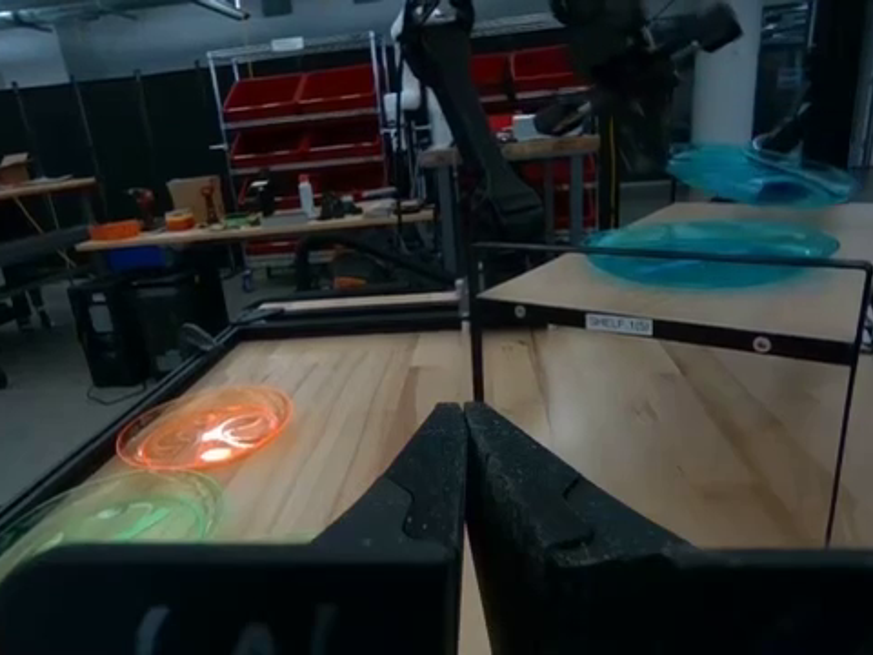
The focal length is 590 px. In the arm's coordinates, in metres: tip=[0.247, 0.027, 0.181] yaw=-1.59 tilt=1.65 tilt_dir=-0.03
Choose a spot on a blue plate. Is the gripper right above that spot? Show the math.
Blue plate: at (717, 237)
Spot straight below the gripper: below the picture
Error right in the picture ~ 0.185 m
Error up in the picture ~ 0.286 m
Picture right, in the arm's axes = (cos(yaw), sin(yaw)) = (cos(-1.59), sin(-1.59)) = (-0.019, -1.000)
Picture up, in the arm's axes = (-sin(yaw), cos(yaw)) = (1.000, -0.019)
Move = error right * picture right + error up * picture up = 0.185 * (-0.019, -1.000) + 0.286 * (1.000, -0.019) = (0.282, -0.190) m
Goal = tip + move = (0.247, 0.027) + (0.282, -0.190) = (0.529, -0.163) m
Distance to move = sqrt(0.282**2 + (-0.190)**2) = 0.340 m
Lined up (within 0.02 m)? 0.340 >= 0.02, so no
